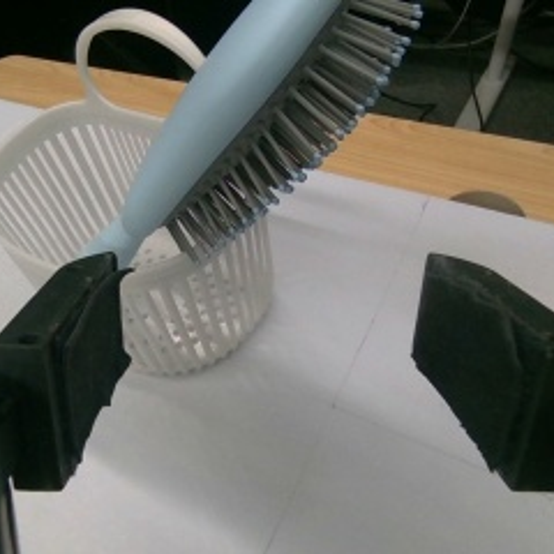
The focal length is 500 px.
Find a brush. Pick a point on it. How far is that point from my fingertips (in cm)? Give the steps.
Where the fingertips would meet: pixel (269, 315), depth ≈ 11.2 cm
Brush: pixel (289, 79), depth ≈ 12.1 cm
Ahead = object depth - fingertip depth = 12.1 - 11.2 = 0.9 cm
Right of the fingertips ≈ 0.6 cm
Down from the fingertips ≈ -5.6 cm
Total distance = √(ahead² + right² + down²) = √(0.9² + 0.6² + (-5.6)²) = 5.7 cm
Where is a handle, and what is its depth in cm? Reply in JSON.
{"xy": [160, 28], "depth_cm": 19.8}
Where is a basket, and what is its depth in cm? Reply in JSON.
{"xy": [56, 178], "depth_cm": 27.5}
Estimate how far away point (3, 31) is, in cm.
126.9
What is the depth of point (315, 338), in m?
0.259
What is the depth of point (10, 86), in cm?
52.7
